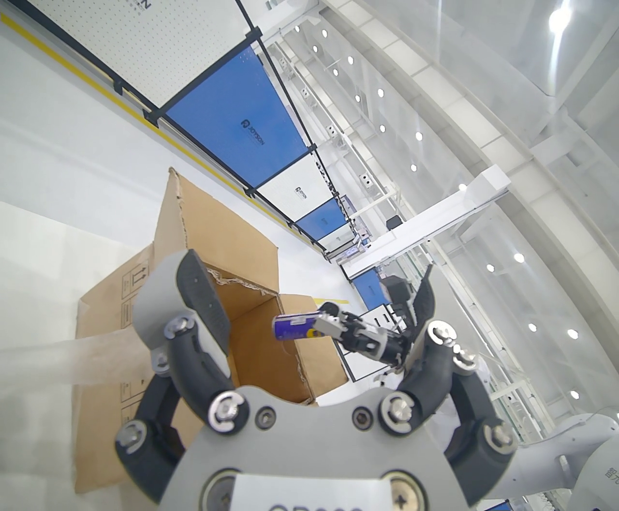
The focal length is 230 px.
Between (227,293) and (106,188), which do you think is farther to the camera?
(106,188)

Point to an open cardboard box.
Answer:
(213, 242)

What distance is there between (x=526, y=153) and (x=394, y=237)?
3199 millimetres

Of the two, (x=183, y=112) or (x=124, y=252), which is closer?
(x=124, y=252)

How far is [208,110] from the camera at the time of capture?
2.08 meters

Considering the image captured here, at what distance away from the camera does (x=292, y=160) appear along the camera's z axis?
119.29 inches

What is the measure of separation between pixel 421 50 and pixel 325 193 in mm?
4689

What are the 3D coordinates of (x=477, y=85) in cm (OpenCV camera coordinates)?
(351.4, -367.4, 465.9)

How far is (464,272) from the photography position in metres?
6.55

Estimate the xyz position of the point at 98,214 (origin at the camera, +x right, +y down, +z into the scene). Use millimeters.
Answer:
(-1052, -204, 1073)

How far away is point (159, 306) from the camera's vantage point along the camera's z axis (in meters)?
0.08

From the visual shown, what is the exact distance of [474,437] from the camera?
2.43 inches

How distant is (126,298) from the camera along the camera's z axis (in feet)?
0.86

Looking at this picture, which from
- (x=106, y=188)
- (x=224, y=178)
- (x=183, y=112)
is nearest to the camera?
(x=106, y=188)

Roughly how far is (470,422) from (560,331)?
754.4 cm

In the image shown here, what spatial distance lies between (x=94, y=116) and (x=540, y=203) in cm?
667.2

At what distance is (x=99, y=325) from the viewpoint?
26.8cm

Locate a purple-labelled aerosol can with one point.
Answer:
(293,327)

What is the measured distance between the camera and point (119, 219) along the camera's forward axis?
3.823ft
